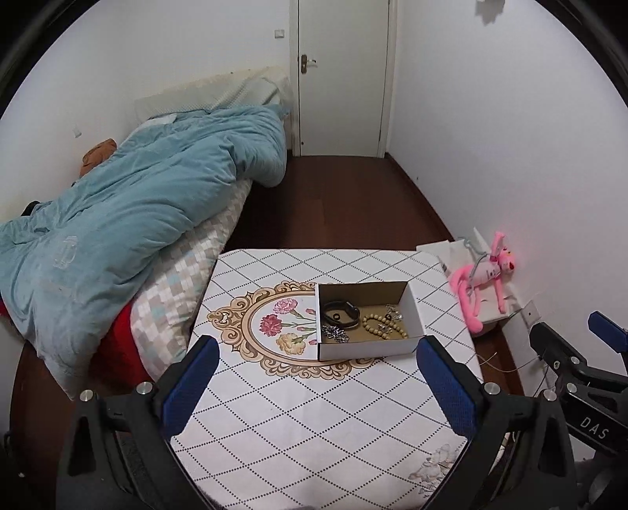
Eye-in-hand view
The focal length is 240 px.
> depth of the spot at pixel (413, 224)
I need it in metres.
1.46 m
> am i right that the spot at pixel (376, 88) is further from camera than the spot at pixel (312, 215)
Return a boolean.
True
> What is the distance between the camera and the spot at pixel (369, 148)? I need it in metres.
2.20 m
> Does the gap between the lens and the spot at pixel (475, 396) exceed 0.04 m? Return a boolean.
True
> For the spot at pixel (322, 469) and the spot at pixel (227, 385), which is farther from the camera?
The spot at pixel (227, 385)
